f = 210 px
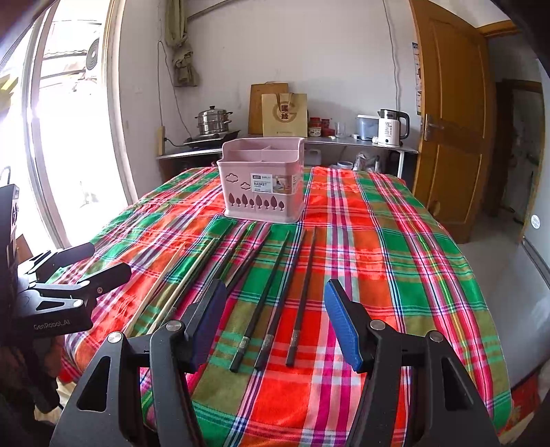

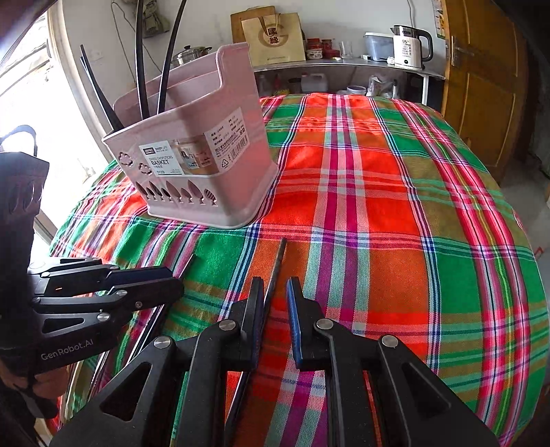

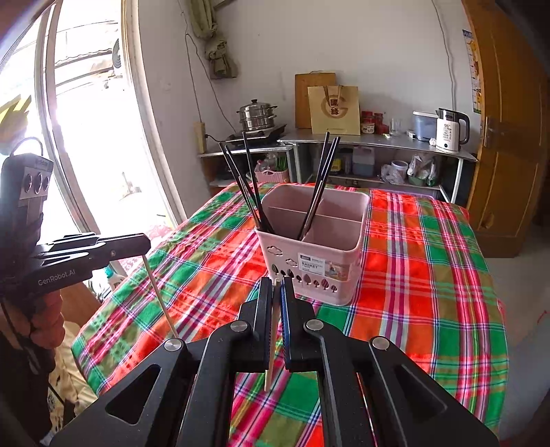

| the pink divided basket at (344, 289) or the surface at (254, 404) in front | surface at (254, 404) |
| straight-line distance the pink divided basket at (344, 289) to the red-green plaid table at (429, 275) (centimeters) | 17.7 |
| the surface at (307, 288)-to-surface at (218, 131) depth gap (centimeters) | 123.3 |
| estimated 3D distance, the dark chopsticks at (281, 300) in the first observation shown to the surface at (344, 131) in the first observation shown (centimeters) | 153.2 |
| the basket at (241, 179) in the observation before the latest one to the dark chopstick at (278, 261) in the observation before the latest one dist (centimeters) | 7.1 |
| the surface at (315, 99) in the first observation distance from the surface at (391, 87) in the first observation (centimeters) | 65.3 |
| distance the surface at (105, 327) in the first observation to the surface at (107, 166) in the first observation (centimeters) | 150.9 |
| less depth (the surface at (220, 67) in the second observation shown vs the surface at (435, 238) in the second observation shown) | surface at (220, 67) in the second observation shown |
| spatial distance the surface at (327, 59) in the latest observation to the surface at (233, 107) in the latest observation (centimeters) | 88.0 |
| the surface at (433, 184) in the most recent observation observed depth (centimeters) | 115.4 |
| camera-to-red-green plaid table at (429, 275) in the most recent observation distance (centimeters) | 29.2 |
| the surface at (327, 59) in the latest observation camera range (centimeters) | 110.9 |
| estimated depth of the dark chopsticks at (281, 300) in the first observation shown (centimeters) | 22.6 |
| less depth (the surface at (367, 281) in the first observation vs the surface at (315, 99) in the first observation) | surface at (367, 281) in the first observation |
